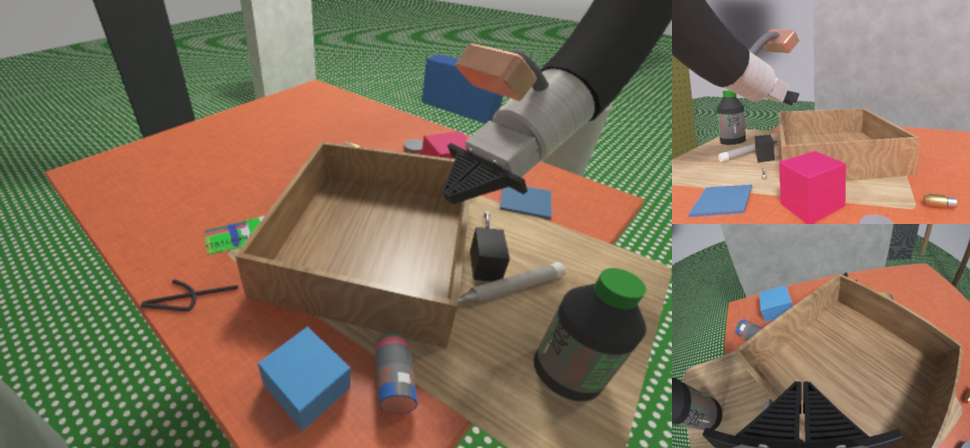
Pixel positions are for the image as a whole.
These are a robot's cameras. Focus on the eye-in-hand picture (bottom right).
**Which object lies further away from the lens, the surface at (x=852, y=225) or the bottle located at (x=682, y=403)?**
surface at (x=852, y=225)

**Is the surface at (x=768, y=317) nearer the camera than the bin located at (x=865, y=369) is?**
no

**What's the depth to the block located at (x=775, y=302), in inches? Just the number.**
10.3

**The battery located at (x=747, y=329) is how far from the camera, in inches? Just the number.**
9.0

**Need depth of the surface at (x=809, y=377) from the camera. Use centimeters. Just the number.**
21.6

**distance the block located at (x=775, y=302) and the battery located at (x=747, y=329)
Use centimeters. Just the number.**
7.2

